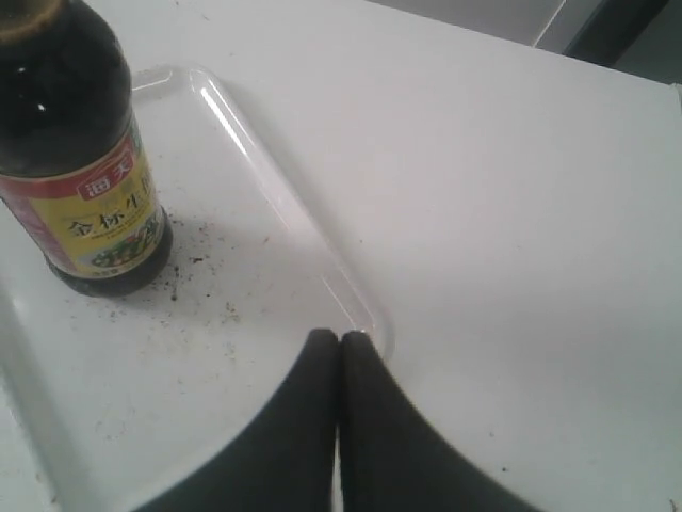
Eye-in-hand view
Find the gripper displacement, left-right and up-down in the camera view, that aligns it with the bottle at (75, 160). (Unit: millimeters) Left 92 mm, up 30 mm.
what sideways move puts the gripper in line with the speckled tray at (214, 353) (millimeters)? Left 69 mm.
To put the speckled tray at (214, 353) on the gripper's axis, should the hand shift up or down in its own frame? Down.
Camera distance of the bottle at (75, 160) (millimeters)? 188 mm.
